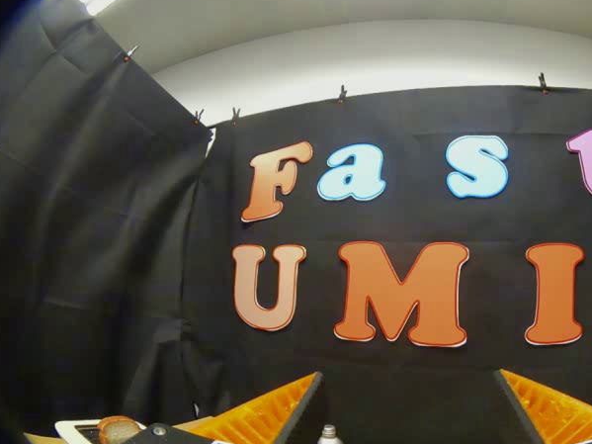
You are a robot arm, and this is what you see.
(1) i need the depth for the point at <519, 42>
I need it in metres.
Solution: Approximately 1.561m.
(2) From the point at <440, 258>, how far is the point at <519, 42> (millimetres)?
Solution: Just about 2081mm.
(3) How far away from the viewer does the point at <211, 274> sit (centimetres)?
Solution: I'd estimate 126.3cm.
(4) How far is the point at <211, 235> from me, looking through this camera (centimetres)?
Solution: It's roughly 134.7cm from the lens.
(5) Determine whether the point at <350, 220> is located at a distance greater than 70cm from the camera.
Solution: yes
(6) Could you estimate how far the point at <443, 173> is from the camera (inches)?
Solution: Somewhere near 36.9in.
